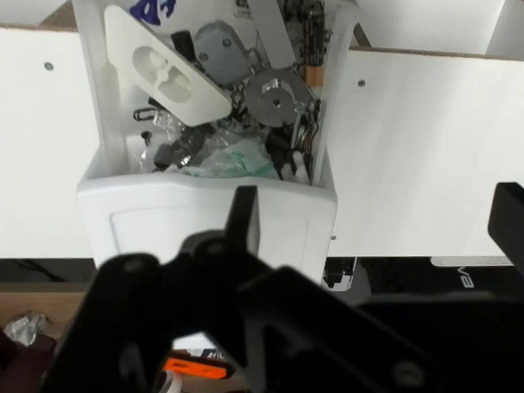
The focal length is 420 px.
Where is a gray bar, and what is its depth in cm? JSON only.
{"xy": [271, 27], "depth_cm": 26.1}
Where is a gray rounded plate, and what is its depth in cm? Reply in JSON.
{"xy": [222, 54], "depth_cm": 26.6}
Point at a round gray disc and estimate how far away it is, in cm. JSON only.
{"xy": [271, 101], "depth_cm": 29.2}
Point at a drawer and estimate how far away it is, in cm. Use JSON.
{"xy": [336, 64], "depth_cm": 26.8}
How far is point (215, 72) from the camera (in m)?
0.272
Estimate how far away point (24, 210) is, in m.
0.486
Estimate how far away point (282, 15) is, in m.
0.265
